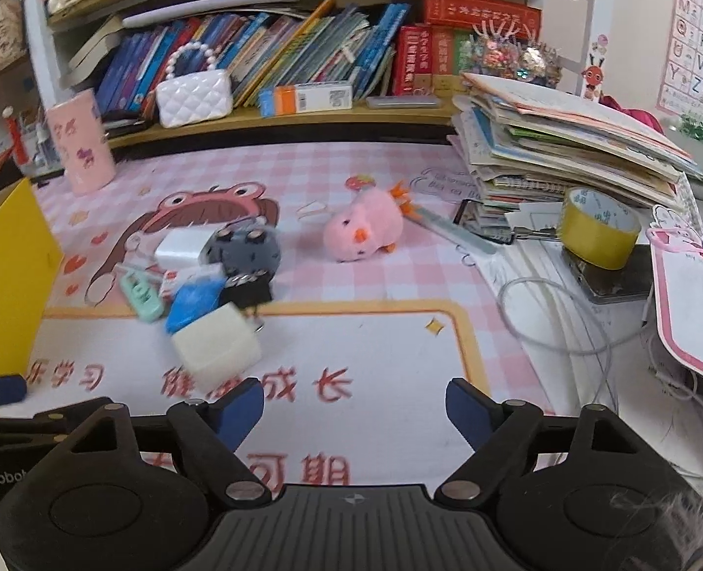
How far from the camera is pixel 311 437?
21.7 cm

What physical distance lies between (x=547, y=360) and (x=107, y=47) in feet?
2.615

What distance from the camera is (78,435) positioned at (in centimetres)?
6.3

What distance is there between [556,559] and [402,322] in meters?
0.250

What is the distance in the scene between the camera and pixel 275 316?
292mm

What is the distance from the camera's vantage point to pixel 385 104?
554mm

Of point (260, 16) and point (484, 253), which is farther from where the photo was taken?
point (260, 16)

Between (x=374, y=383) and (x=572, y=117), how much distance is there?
329 mm

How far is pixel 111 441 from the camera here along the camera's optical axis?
0.070 metres

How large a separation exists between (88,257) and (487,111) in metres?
0.521

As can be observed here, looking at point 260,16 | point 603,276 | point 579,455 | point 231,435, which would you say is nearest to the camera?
point 579,455

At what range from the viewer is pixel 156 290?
294 mm

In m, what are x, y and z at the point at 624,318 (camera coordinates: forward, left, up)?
(0.263, -0.244, -0.028)

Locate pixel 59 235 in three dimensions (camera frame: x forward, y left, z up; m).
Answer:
(0.402, 0.419, 0.076)

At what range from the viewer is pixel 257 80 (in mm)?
550

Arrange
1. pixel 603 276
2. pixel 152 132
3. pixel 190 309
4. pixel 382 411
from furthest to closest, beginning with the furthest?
pixel 152 132
pixel 603 276
pixel 190 309
pixel 382 411

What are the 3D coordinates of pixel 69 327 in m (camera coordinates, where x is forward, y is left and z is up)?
(0.280, 0.276, -0.039)

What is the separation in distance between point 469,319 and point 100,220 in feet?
1.566

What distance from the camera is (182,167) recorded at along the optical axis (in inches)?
20.21

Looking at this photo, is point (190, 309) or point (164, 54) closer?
point (190, 309)

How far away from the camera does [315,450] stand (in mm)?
211

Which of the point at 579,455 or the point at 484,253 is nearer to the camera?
the point at 579,455
